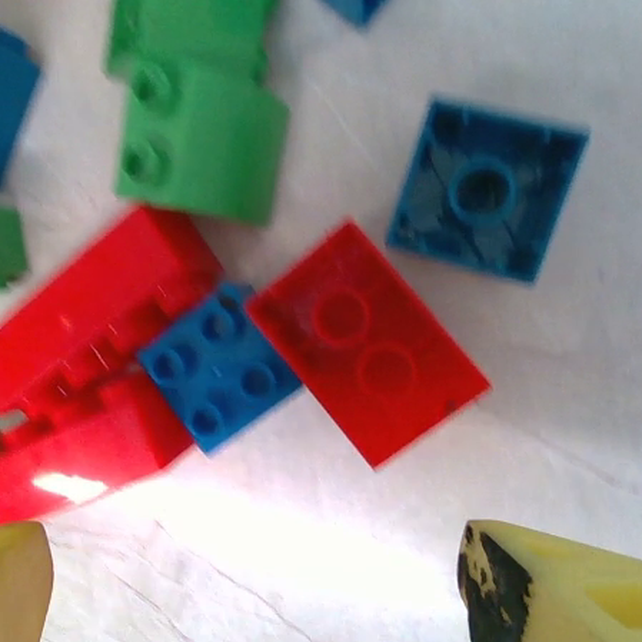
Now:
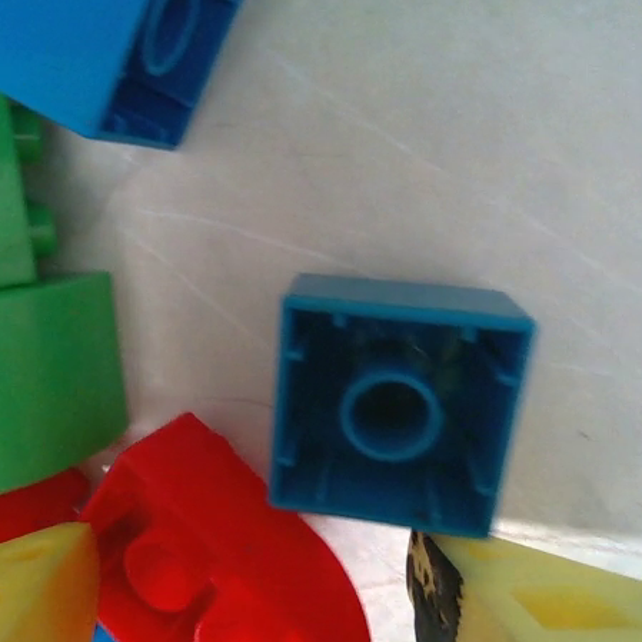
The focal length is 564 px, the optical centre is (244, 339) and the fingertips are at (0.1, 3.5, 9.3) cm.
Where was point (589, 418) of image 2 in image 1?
[608, 261]
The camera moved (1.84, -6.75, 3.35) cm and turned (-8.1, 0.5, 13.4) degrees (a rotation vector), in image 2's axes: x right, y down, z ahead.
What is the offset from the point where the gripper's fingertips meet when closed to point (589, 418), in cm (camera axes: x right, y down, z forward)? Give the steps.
Match in image 1: (608, 261)
Lens distortion: small
With the camera's turn undone = (608, 261) rotated by (8.1, -0.5, -13.4) degrees = (577, 93)
Shift in y = 93 - 418 = -325 px
Pixels from centre = 93 - 339 = -246 px
Depth = (focal length * move down - pixels from centre * move ahead) / shift = (564 * (-6.75) - (-246) * 3.35) / (-325) = (-3807 - (-824.1)) / (-325) = -2982.9 / (-325) = 9.2 cm
Right of the camera = (x - centre x) * depth / focal length = (589 - 244) * 9.2 / 564 = 5.6 cm
Down from the camera = (y - centre y) * depth / focal length = (418 - 339) * 9.2 / 564 = 1.3 cm
From the fingertips = (right, down, depth) - fingertips = (5.6, 1.3, 9.2) - (0.1, 3.5, 9.3) = (5.5, -2.2, -0.1) cm
If I closed now, would that point be between the fingertips? no
